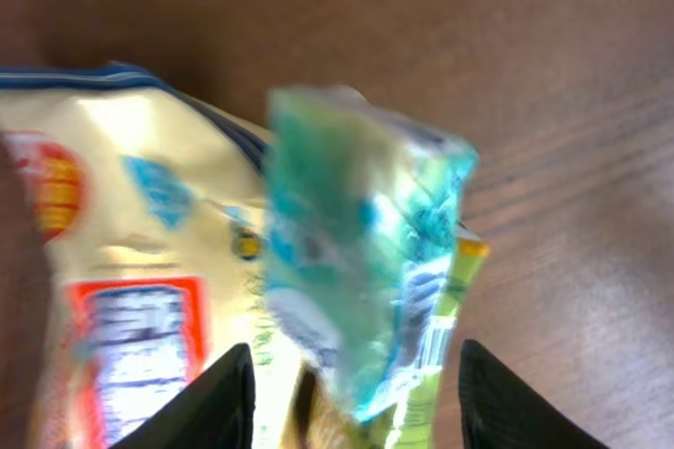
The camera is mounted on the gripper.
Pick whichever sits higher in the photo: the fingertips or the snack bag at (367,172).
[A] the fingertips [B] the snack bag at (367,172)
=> B
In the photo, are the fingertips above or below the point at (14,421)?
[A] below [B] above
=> B
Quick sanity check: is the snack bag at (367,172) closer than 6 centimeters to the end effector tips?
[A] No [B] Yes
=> B
